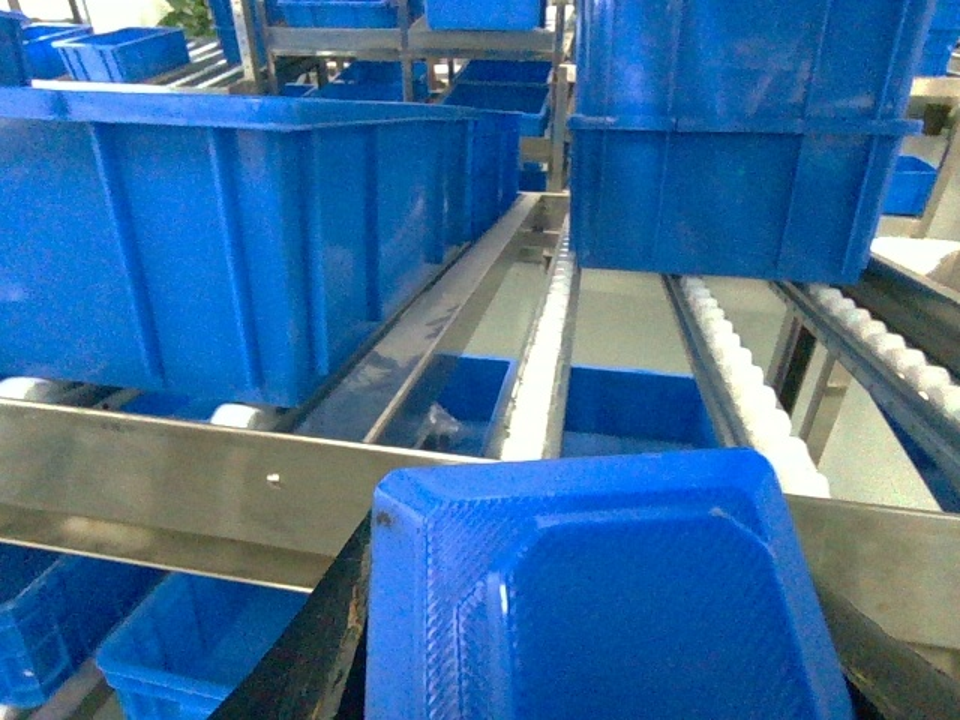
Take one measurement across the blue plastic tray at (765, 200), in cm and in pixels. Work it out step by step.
Physical size ~ 31.8 cm
Opposite edges: (572, 197), (883, 202)
Size in pixels = sqrt((883 - 572)**2 + (202 - 197)**2) = 311 px
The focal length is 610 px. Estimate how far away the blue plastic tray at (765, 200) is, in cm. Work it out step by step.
Distance from the camera = focal length * physical size / size in pixels = 610 * 31.8 / 311 = 62.4 cm
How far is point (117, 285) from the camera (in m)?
0.328
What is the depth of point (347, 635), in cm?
6.7
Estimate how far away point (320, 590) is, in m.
0.078
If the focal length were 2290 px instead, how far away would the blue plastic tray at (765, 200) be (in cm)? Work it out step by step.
Distance from the camera = focal length * physical size / size in pixels = 2290 * 31.8 / 311 = 234.2 cm
